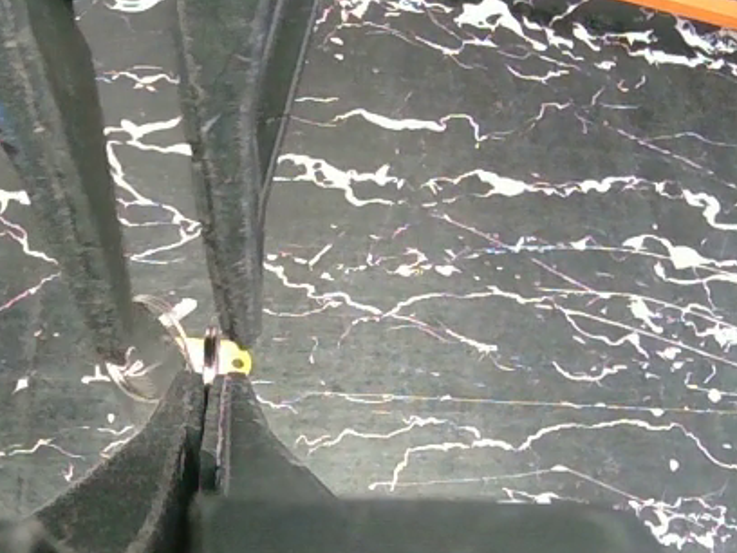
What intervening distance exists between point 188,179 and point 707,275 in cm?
29.2

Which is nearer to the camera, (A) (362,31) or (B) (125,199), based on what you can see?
(B) (125,199)

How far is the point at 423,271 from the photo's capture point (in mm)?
417

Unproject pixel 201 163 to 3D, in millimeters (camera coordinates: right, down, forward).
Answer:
(-26, -17, 117)

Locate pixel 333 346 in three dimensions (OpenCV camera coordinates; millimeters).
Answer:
(-18, 34, 384)

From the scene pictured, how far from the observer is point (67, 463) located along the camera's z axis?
1.065 feet

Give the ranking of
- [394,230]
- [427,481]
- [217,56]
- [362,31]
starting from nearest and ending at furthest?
[217,56]
[427,481]
[394,230]
[362,31]

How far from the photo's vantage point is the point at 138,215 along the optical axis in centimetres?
38.4

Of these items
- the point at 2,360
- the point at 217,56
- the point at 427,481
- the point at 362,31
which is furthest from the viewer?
the point at 362,31

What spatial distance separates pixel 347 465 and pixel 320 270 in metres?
0.099

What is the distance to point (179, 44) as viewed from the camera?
0.356ft

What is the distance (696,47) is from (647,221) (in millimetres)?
150

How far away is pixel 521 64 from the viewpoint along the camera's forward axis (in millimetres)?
499

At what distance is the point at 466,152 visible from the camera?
0.458 metres

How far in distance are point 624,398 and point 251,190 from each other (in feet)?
1.112

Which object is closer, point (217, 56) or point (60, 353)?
point (217, 56)

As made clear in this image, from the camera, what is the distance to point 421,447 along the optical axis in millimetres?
376

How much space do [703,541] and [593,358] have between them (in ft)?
0.324

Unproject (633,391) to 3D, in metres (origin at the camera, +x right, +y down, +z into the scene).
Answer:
(0.132, 0.059, 0.422)

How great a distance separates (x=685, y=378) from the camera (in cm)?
43.4

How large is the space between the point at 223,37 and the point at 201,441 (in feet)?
0.185

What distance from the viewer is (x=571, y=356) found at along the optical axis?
420 mm
